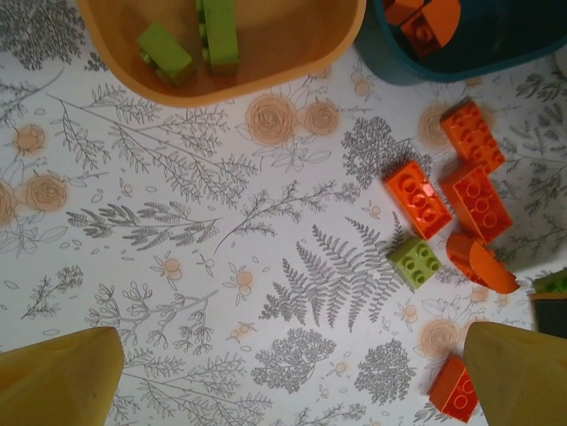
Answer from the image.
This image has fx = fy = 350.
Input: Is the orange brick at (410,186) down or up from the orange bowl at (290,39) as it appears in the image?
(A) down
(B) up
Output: A
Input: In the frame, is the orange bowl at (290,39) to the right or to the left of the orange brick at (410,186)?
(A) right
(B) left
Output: B
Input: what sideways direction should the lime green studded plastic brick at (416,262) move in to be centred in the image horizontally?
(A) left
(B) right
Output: A
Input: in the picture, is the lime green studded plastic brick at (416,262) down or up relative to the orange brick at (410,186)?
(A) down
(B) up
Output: A
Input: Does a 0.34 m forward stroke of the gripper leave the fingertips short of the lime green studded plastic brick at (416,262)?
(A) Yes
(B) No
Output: B
